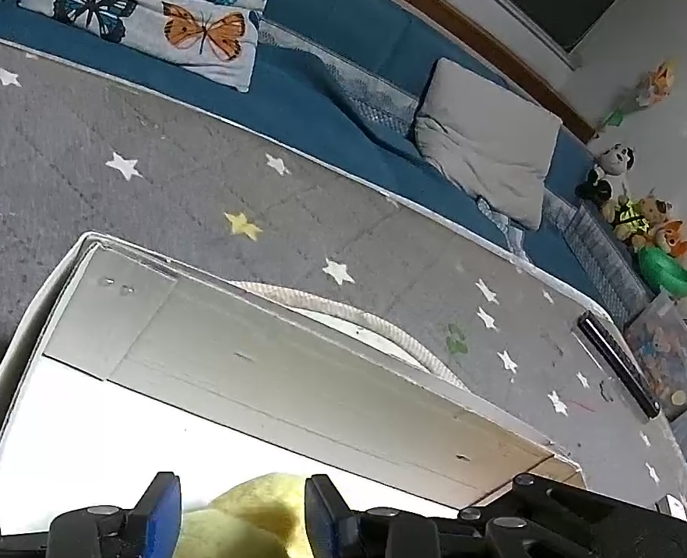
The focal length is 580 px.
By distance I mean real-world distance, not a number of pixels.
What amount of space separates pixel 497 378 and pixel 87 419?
12.89 inches

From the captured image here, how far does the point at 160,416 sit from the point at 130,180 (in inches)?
6.53

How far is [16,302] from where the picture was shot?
0.221 m

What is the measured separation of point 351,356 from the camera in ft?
0.732

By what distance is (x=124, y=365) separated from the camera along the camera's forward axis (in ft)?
0.695

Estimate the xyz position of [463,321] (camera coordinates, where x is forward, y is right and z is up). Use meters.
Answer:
(0.472, 0.100, -0.034)

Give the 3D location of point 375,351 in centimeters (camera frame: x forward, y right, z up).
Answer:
(23.3, 1.3, -2.9)

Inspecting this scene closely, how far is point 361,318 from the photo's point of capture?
0.377 meters

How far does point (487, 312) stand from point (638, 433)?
0.882 ft

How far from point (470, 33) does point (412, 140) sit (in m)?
0.685

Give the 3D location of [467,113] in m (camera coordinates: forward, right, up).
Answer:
(1.929, 0.441, 0.576)

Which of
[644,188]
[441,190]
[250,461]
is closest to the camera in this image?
[250,461]

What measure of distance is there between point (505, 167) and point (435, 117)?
0.315 m

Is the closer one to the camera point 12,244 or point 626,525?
point 626,525

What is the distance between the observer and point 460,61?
1.960 m

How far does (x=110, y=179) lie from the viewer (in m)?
0.317

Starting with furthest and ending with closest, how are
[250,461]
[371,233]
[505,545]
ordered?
1. [371,233]
2. [250,461]
3. [505,545]

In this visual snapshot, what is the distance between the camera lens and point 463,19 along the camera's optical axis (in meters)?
2.187

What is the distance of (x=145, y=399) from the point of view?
0.225 meters

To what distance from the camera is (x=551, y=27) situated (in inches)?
108.05

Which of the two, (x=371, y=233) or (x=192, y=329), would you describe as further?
(x=371, y=233)

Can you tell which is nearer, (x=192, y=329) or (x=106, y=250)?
(x=106, y=250)

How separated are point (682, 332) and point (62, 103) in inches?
81.50
